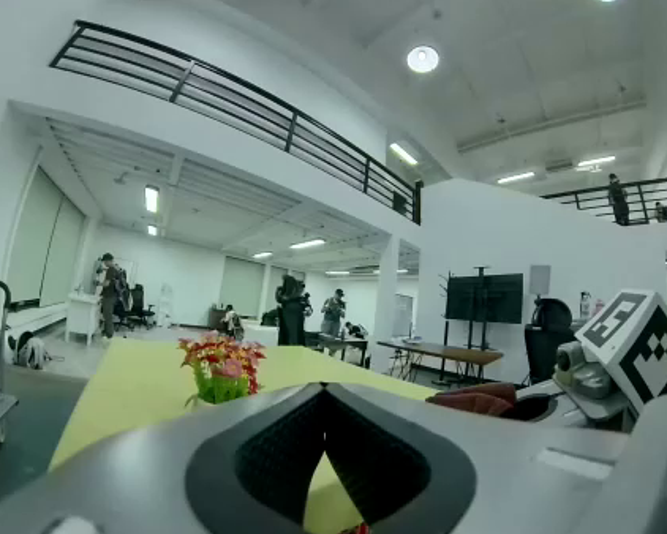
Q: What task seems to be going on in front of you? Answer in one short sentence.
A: It isn't clear, but the gripper is at a yellow table with a small flower arrangement on it.
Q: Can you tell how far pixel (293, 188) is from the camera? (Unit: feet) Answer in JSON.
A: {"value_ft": 9.3}
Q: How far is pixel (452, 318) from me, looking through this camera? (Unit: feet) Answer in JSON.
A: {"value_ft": 11.7}
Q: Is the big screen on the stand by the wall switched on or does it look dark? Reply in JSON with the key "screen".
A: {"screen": "dark"}
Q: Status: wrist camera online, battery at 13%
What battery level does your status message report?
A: 13%
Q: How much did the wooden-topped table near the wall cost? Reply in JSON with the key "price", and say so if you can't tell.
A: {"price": "can't tell from the photo"}
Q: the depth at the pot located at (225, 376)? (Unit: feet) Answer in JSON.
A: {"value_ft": 1.2}
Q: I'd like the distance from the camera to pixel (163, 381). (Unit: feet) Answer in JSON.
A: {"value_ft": 1.8}
